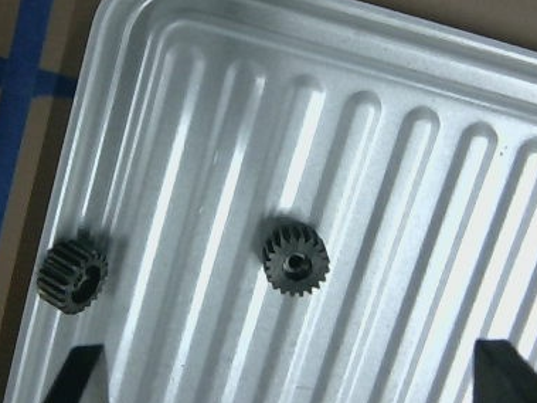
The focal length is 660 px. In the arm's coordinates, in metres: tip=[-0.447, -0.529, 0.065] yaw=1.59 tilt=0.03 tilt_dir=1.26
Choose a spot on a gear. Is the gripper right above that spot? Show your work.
Gear: at (296, 260)
Going straight down, the gripper lands at: (269, 282)
Gap right in the image ≈ 0.010 m
Gap up in the image ≈ 0.006 m
Image right, in the arm's axes = (cos(yaw), sin(yaw)) = (cos(1.59), sin(1.59)) = (-0.019, 1.000)
Image up, in the arm's axes = (-sin(yaw), cos(yaw)) = (-1.000, -0.019)
Move = gap right × image right + gap up × image up = 0.010 × (-0.019, 1.000) + 0.006 × (-1.000, -0.019) = (-0.006, 0.010) m
Target = tip + move = (-0.447, -0.529) + (-0.006, 0.010) = (-0.453, -0.519) m
Distance to move = √((-0.006)² + 0.010²) = 0.012 m
Lined up (within 0.02 m)? 0.012 < 0.02, so yes
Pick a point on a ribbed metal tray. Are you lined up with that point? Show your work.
Ribbed metal tray: at (492, 189)
Going straight down, the gripper lands at: (269, 282)
Gap right in the image ≈ 0.077 m
Gap up in the image ≈ 0.028 m
Image right, in the arm's axes = (cos(yaw), sin(yaw)) = (cos(1.59), sin(1.59)) = (-0.019, 1.000)
Image up, in the arm's axes = (-sin(yaw), cos(yaw)) = (-1.000, -0.019)
Move = gap right × image right + gap up × image up = 0.077 × (-0.019, 1.000) + 0.028 × (-1.000, -0.019) = (-0.029, 0.076) m
Target = tip + move = (-0.447, -0.529) + (-0.029, 0.076) = (-0.476, -0.453) m
Distance to move = √((-0.029)² + 0.076²) = 0.081 m
Lined up (within 0.02 m)? 0.081 ≥ 0.02, so no
